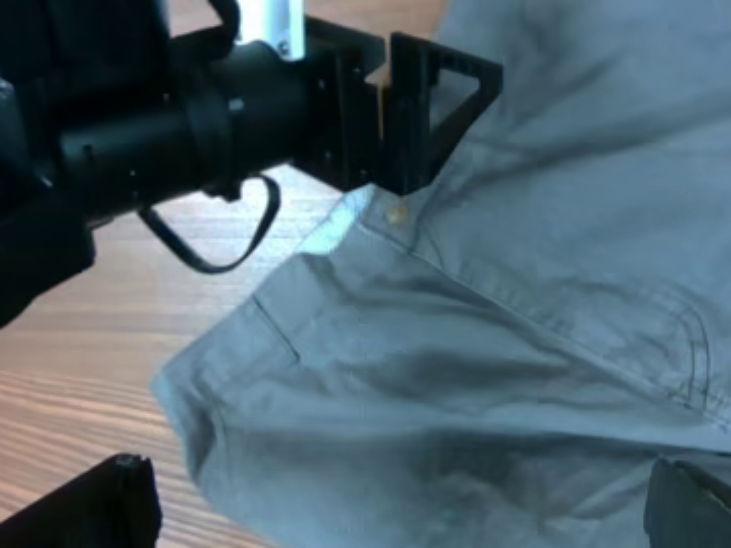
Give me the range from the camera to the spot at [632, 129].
0.335 m.
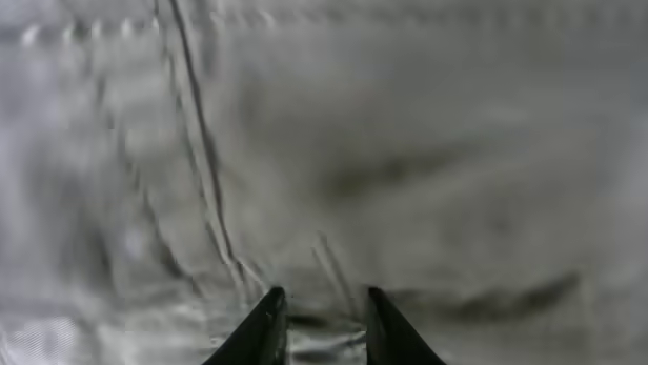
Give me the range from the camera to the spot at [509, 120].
0.094 m.
